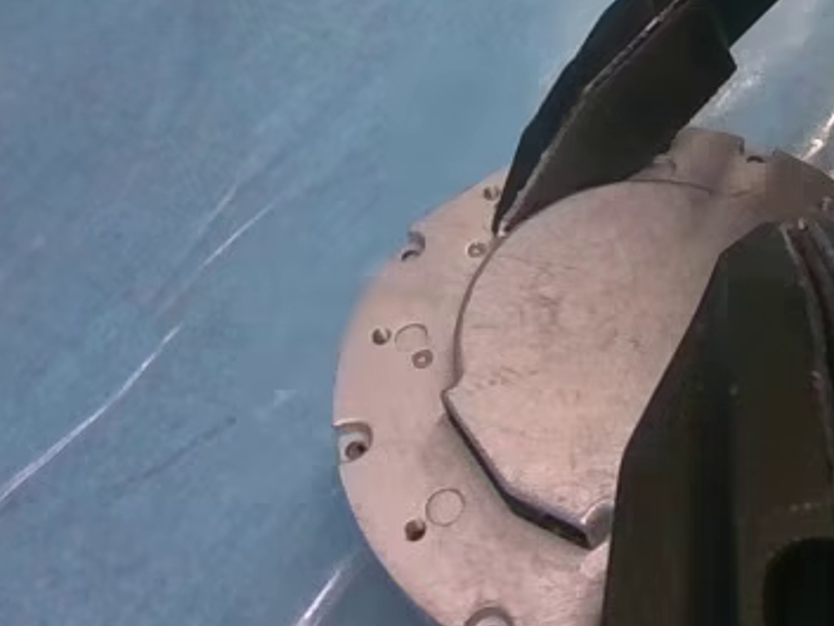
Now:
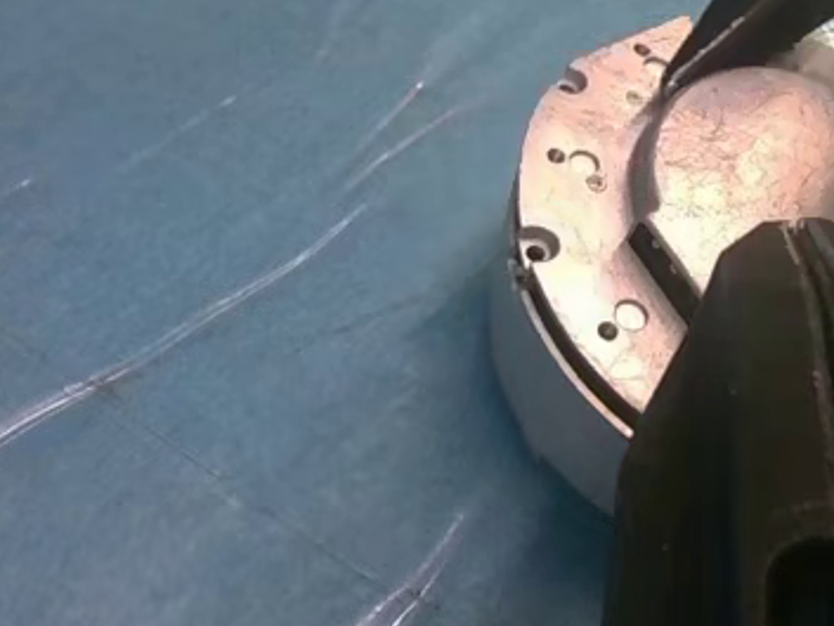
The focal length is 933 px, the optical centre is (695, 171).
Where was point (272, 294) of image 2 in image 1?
[81, 448]
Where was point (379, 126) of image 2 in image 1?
[195, 235]
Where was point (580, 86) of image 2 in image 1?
moved
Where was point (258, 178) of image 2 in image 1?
[67, 322]
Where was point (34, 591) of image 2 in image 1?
out of view
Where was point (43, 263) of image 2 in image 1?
out of view
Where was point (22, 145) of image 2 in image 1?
out of view
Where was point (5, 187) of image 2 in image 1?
out of view
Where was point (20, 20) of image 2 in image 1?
out of view
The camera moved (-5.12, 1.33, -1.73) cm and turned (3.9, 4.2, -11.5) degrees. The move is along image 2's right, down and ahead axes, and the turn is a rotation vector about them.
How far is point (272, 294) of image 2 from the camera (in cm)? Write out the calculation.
Match in image 1: (81, 448)
Lens distortion: too large to triangulate
Depth ≈ 16.6 cm
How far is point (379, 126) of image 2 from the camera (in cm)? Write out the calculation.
Match in image 1: (195, 235)
Lens distortion: small
Corrected for the turn = (195, 235) rotated by (-3.9, -4.2, 11.5) degrees = (92, 190)
Disparity in x = 92 - 379 = -287 px
Pixels from centre = 92 - 695 = -603 px
Depth = (focal length × move right - pixels from centre × move ahead) / disparity = (933 × (-5.12) - (-603) × (-1.73)) / (-287) = (-4776.96 - 1043.19) / (-287) = -5820.15 / (-287) = 20.3 cm
